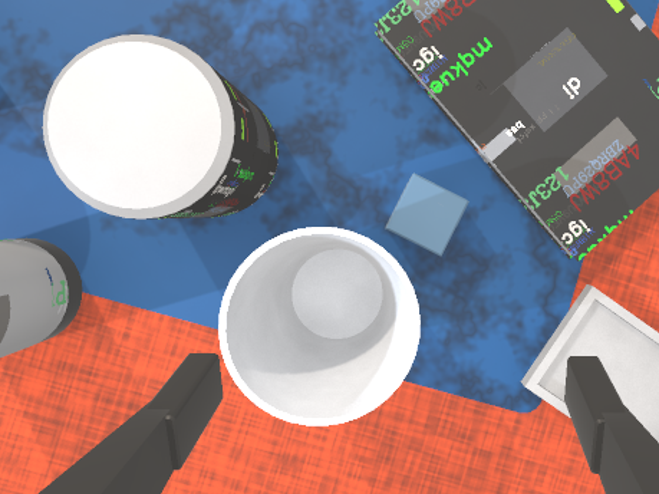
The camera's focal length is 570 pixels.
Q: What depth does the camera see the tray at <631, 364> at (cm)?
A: Close to 33.1 cm.
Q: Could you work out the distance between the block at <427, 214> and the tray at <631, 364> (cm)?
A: Estimated: 16.2 cm.
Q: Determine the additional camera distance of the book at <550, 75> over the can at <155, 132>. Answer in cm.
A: by 7.3 cm
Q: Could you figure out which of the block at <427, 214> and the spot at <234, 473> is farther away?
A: I think the spot at <234, 473>.
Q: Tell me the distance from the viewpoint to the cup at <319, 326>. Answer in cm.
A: Depth: 34.6 cm.
